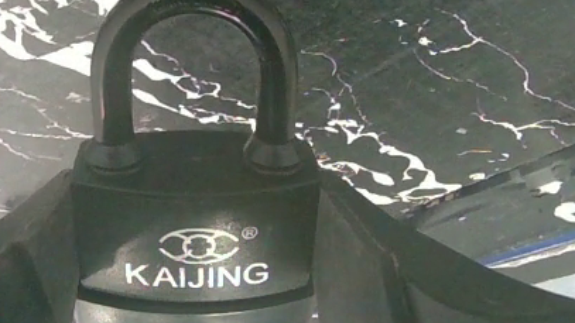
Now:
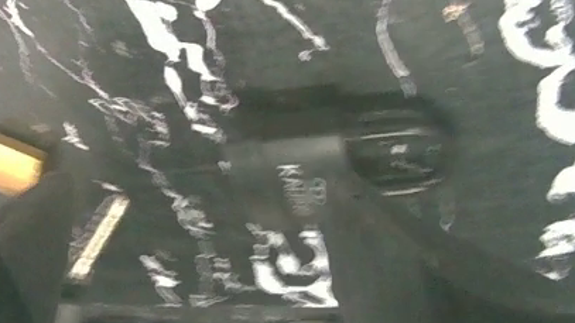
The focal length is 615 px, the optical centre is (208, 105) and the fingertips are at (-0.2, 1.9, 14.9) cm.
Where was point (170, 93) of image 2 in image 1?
[154, 108]
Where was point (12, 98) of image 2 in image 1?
[28, 174]
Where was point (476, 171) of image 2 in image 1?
[535, 15]
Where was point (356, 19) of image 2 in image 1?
out of view
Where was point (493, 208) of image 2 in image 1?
out of view
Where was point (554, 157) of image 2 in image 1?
out of view
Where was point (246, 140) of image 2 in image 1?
[253, 109]
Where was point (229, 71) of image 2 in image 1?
[188, 64]
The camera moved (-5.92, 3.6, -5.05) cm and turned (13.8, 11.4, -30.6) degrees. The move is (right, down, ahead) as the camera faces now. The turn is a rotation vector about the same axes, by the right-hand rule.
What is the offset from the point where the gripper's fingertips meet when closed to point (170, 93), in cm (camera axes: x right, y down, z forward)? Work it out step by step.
Same point in image 1: (154, 108)
Lens distortion: small
With the camera's turn undone = (154, 108) rotated by (-13.8, -11.4, 30.6) degrees = (-5, 192)
Disparity in x = -5 - 170 = -175 px
Pixels from centre = -5 - 208 = -213 px
Depth = (focal length × move right - pixels from centre × move ahead) / disparity = (615 × (-5.92) - (-213) × (-5.05)) / (-175) = (-3640.8 - 1075.65) / (-175) = -4716.45 / (-175) = 27.0 cm
Right of the camera = (x - centre x) × depth / focal length = (170 - 208) × 27.0 / 615 = -1.7 cm
Down from the camera = (y - centre y) × depth / focal length = (93 - 105) × 27.0 / 615 = -0.5 cm
Offset = (right, down, depth) - fingertips = (-1.7, -0.5, 27.0) - (-0.2, 1.9, 14.9) = (-1.5, -2.4, 12.1) cm
Between the fingers? no
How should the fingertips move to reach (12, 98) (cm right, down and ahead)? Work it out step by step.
Same point in image 1: (28, 174)
Lens distortion: small
With the camera's turn undone = (28, 174) rotated by (-13.8, -11.4, 30.6) degrees = (-173, 185)
Disparity in x = -173 - 12 = -185 px
Pixels from centre = -173 - 208 = -381 px
Depth = (focal length × move right - pixels from centre × move ahead) / disparity = (615 × (-5.92) - (-381) × (-5.05)) / (-185) = (-3640.8 - 1924.05) / (-185) = -5564.85 / (-185) = 30.1 cm
Right of the camera = (x - centre x) × depth / focal length = (12 - 208) × 30.1 / 615 = -9.6 cm
Down from the camera = (y - centre y) × depth / focal length = (98 - 105) × 30.1 / 615 = -0.3 cm
Offset = (right, down, depth) - fingertips = (-9.6, -0.3, 30.1) - (-0.2, 1.9, 14.9) = (-9.4, -2.2, 15.2) cm
Between the fingers? no
